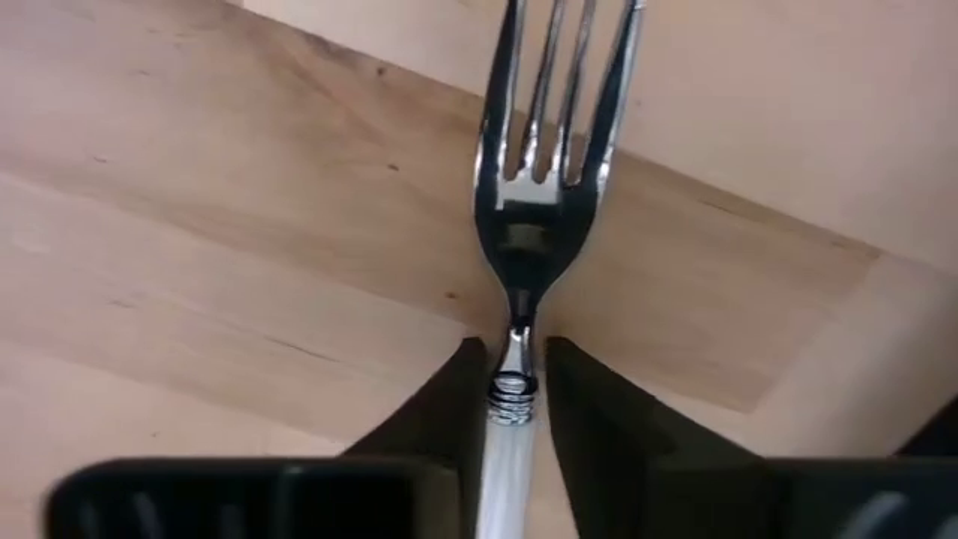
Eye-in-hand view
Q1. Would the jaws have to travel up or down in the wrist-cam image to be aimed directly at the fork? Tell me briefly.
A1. In image space, the end effector points at the fork after moving up.

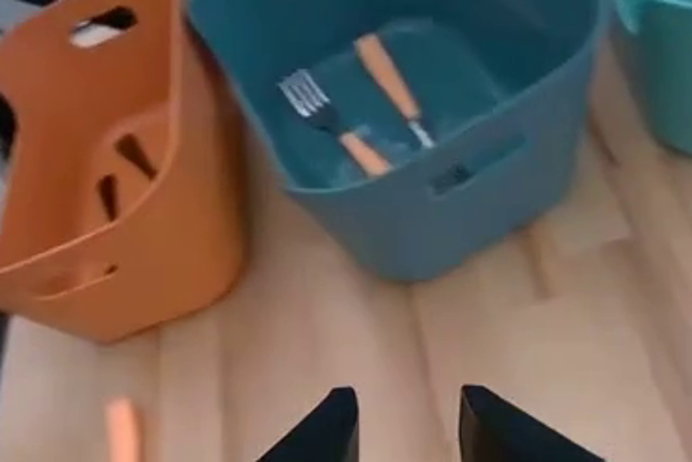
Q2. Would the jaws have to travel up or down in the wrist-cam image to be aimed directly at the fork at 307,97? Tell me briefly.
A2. In image space, the end effector points at the fork at 307,97 after moving up.

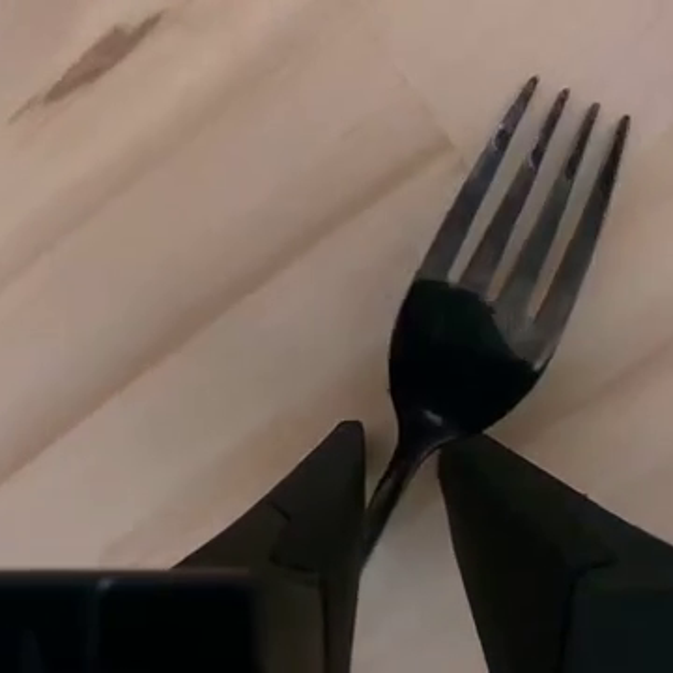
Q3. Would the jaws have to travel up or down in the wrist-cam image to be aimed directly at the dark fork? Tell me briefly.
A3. In image space, the end effector points at the dark fork after moving up.

